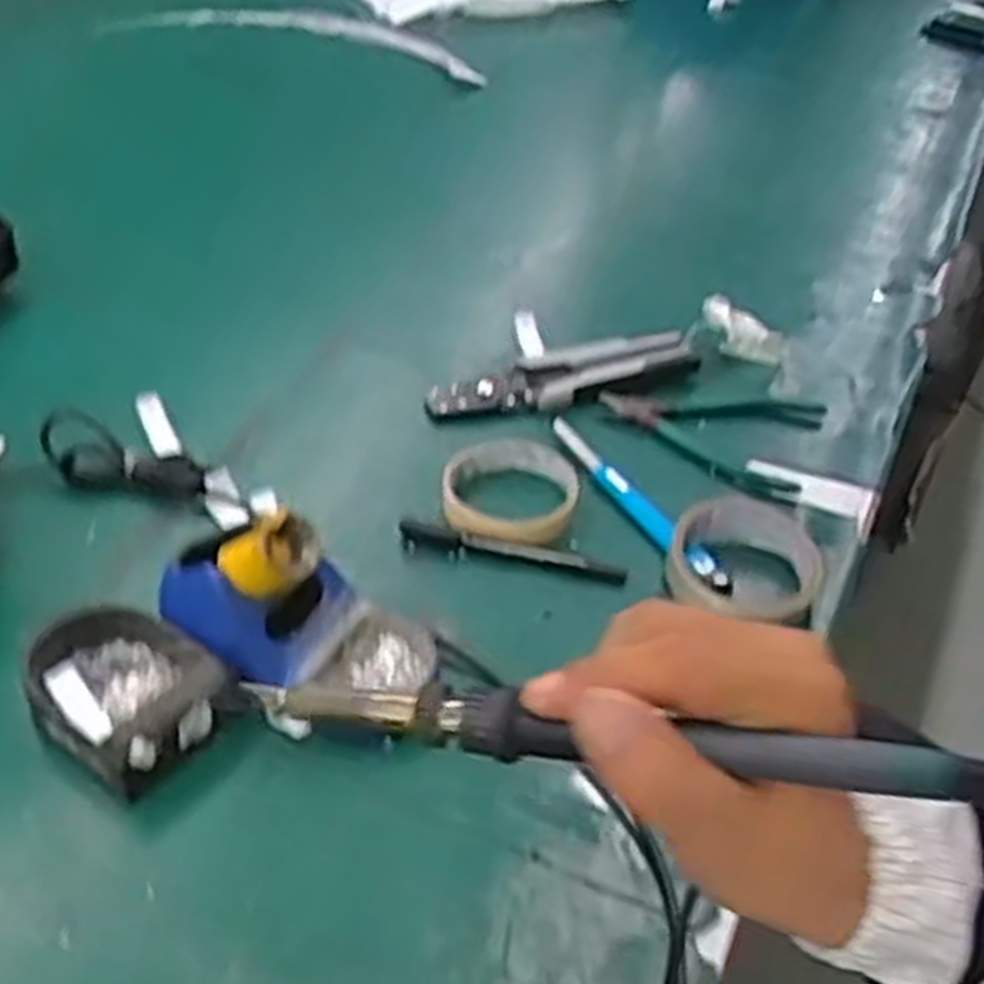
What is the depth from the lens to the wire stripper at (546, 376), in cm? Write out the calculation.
Edges: (425, 413), (692, 343)
Actual span parallel to the image plane ~ 19.7 cm
Span in pixels = sqrt((692 - 425)**2 + (413 - 343)**2) = 276 px
Focal length ~ 1170 px
Distance = focal length * actual span / span in pixels = 1170 * 19.7 / 276 = 83.5 cm
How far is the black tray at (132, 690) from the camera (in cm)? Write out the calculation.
Edges: (48, 626), (205, 746)
Actual span parallel to the image plane ~ 9.9 cm
Span in pixels = sqrt((205 - 48)**2 + (746 - 626)**2) = 198 px
Distance = focal length * actual span / span in pixels = 1170 * 9.9 / 198 = 58.5 cm
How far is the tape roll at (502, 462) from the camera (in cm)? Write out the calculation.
Edges: (441, 491), (581, 491)
Actual span parallel to the image plane ~ 8.8 cm
Span in pixels = 581 - 441 = 140 px
Distance = focal length * actual span / span in pixels = 1170 * 8.8 / 140 = 73.5 cm
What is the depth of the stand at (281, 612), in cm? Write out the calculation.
Edges: (229, 530), (408, 694)
Actual span parallel to the image plane ~ 12.6 cm
Span in pixels = sqrt((408 - 229)**2 + (694 - 530)**2) = 243 px
Distance = focal length * actual span / span in pixels = 1170 * 12.6 / 243 = 60.7 cm
